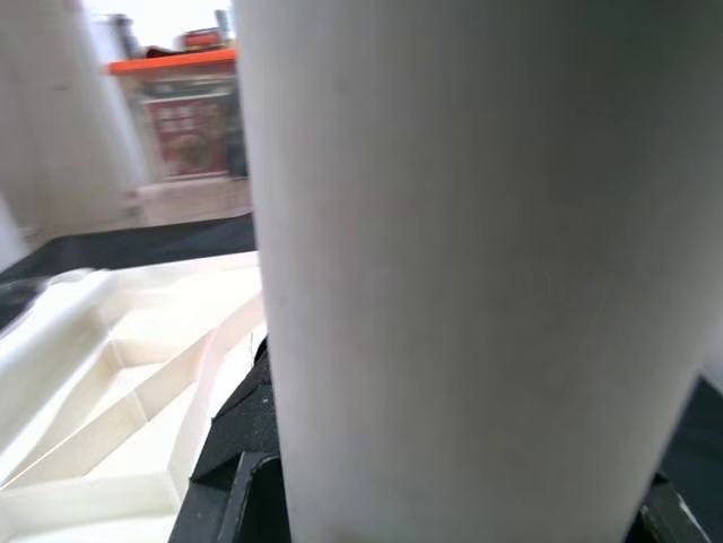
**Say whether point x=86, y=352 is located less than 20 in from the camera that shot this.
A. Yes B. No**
A. Yes

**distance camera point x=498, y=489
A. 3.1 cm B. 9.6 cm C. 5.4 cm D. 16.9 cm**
C. 5.4 cm

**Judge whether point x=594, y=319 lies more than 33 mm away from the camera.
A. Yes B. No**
A. Yes

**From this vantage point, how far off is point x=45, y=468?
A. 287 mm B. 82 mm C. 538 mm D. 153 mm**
A. 287 mm

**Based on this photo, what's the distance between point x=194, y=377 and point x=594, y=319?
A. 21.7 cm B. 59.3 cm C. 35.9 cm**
C. 35.9 cm

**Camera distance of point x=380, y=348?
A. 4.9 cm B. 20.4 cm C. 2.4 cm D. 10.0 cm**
A. 4.9 cm

